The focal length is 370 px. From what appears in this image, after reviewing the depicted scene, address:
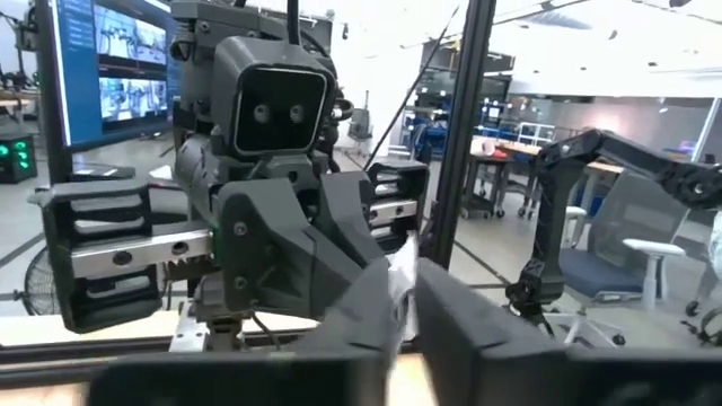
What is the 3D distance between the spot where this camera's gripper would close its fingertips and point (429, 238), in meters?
0.54

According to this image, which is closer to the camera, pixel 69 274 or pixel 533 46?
pixel 69 274

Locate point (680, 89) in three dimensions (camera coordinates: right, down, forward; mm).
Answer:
(4222, -1562, 4820)

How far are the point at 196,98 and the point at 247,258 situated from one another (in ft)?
0.40

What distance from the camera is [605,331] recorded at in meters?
2.25

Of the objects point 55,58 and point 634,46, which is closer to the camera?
point 55,58

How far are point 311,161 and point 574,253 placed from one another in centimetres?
249.8

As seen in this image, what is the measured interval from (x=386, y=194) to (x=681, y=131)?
5898 mm

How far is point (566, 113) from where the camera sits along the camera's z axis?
198.92 inches

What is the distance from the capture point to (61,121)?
78.5 centimetres

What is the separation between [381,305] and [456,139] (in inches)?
21.89

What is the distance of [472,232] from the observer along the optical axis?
13.875 ft

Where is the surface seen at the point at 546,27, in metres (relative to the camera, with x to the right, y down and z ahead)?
(2.587, -2.542, 5.134)

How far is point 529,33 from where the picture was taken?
520.2cm

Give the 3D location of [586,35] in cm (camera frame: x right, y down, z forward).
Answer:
(308.9, -238.5, 503.3)

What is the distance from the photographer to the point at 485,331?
63 millimetres

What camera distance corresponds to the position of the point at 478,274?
3.21 meters

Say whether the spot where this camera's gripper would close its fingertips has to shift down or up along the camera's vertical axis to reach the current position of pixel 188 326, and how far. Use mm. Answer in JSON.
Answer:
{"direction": "down", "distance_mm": 195}

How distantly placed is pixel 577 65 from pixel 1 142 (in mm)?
7063

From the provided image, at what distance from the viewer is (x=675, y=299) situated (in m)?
2.91

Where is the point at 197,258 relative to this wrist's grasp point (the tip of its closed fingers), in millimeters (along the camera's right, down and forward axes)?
(-85, 4, 54)

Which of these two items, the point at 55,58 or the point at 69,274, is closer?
the point at 69,274

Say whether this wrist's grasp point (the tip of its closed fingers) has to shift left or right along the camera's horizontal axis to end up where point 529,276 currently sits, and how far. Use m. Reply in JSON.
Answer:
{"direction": "right", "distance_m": 0.324}

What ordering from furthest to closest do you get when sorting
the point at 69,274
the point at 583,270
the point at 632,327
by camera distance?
the point at 632,327 > the point at 583,270 > the point at 69,274

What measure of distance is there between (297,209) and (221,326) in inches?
20.05

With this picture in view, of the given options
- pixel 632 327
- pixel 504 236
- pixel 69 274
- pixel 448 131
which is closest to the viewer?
pixel 69 274

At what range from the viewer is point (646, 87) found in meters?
4.97
